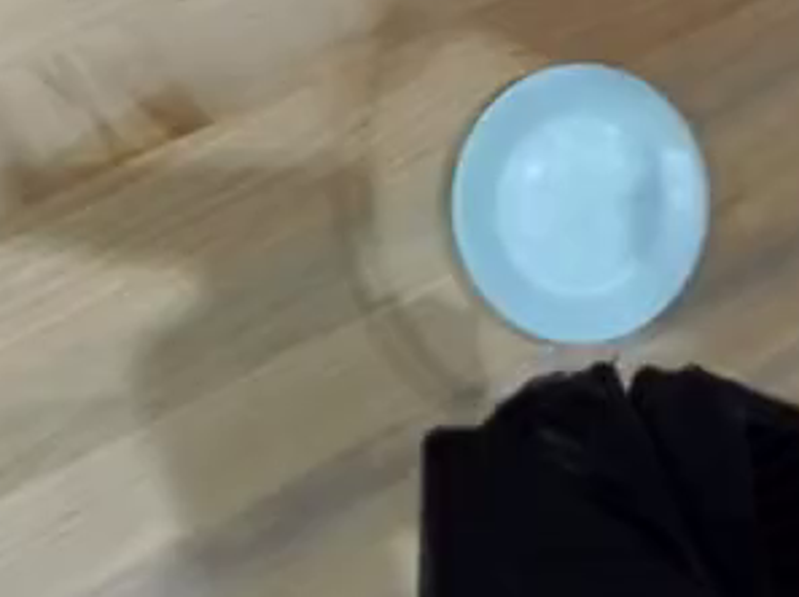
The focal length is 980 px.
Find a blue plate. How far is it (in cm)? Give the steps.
Pixel: (582, 203)
Endpoints: (578, 63), (578, 345)
Span in the image = 345 - 63 = 282 px
Physical span ≈ 11.7 cm
Distance from the camera = focal length * physical span / span in the image = 980 * 11.7 / 282 = 40.7 cm
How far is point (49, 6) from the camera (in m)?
0.357
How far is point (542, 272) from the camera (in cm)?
40.6
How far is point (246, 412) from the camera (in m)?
0.381
